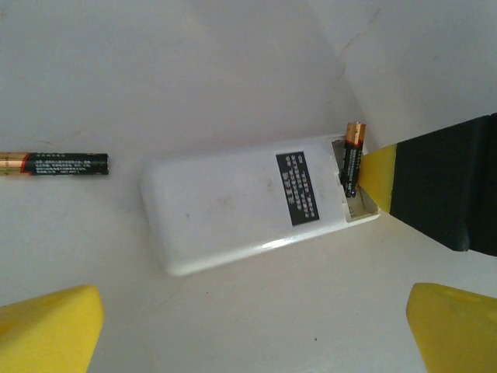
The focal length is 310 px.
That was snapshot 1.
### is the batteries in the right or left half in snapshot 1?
left

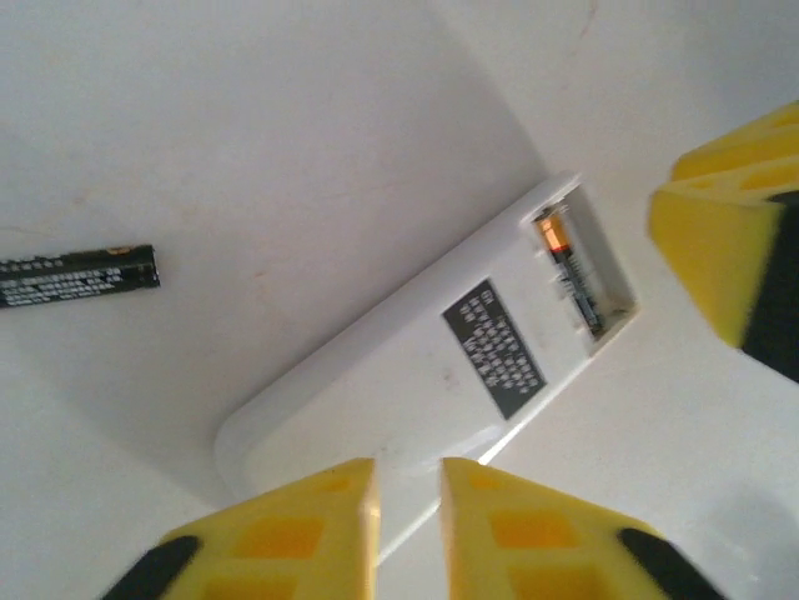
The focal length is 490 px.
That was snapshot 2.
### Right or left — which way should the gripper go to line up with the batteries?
right

